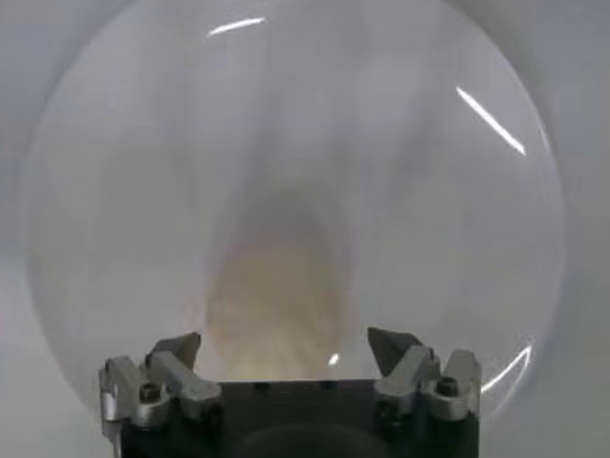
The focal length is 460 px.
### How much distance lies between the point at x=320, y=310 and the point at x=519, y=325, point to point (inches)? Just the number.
5.1

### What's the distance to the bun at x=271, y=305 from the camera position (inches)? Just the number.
10.9

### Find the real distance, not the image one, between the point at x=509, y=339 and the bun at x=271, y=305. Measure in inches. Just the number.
6.1

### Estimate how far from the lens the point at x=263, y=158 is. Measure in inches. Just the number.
11.1

